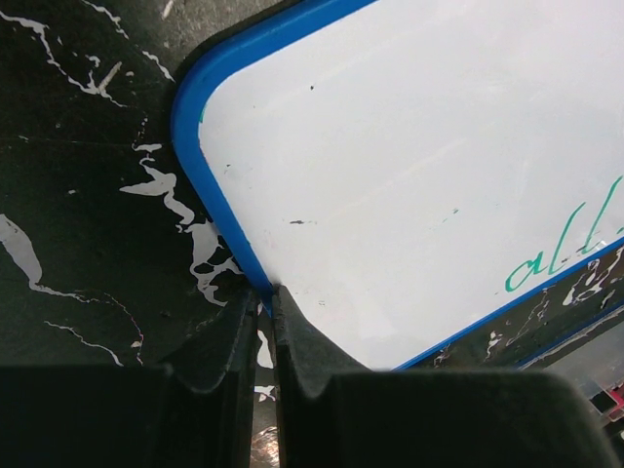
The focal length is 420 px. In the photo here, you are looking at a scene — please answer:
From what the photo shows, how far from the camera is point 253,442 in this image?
0.23 m

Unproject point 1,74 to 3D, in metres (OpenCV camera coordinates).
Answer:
(-0.058, -0.030, 0.073)

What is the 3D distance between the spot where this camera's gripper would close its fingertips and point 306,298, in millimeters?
21

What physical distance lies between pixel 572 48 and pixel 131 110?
135mm

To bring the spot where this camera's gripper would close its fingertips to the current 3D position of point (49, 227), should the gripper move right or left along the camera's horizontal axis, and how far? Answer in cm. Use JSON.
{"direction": "left", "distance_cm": 4.6}

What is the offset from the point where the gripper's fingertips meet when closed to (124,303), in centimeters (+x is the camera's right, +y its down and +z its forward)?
(-4.0, 0.2, -2.4)

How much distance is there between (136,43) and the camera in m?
0.08

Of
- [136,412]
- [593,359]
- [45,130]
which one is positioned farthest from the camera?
[593,359]

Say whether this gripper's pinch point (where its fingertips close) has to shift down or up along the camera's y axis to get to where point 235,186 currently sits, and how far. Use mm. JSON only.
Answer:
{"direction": "up", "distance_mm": 32}

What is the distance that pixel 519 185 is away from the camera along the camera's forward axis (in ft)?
0.59

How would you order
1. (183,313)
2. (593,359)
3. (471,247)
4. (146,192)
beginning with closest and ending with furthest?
1. (146,192)
2. (183,313)
3. (471,247)
4. (593,359)

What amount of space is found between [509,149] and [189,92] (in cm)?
12.0

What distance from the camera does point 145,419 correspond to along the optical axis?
3.0 centimetres

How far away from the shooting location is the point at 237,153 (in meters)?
0.11

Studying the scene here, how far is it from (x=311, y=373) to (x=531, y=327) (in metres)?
0.30

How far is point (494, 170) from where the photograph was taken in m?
0.16

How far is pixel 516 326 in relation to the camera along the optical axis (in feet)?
1.01

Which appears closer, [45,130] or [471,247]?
[45,130]

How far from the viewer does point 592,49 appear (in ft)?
0.48

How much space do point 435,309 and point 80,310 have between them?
6.59 inches

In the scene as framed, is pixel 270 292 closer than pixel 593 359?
Yes

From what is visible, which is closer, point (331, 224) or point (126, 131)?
point (126, 131)

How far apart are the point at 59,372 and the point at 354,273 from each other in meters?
0.14

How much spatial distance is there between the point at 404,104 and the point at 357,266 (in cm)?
6.5

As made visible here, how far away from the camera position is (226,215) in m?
0.12

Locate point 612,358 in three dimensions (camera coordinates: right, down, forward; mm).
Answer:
(379, 158, 569)

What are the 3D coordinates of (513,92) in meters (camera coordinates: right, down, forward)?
(0.063, -0.045, 0.140)
